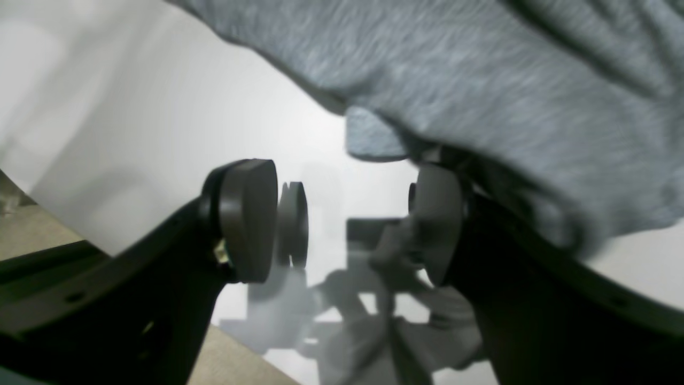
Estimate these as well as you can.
1. Are the camera and the point at 321,156 separated by more than 100 millimeters? Answer yes or no.
yes
2. What's the depth to the point at 420,329?
approximately 160 millimeters
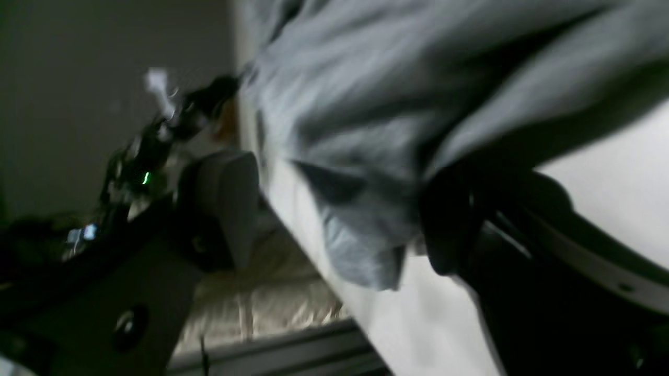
3. Are the camera and the point at 667,259 separated by more than 25 millimeters? Answer yes or no.
yes
4. What's the depth to the point at 203,185?
approximately 77 millimeters
